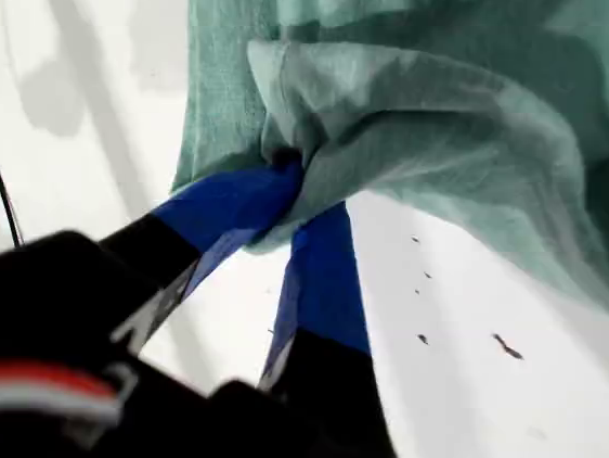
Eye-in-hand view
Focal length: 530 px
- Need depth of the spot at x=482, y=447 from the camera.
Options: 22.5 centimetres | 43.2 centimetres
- 22.5 centimetres
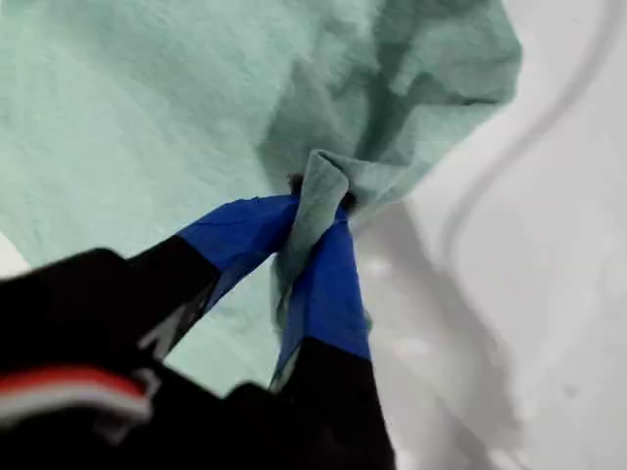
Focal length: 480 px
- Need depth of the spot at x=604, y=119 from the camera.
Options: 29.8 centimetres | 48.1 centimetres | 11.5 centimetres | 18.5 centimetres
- 18.5 centimetres
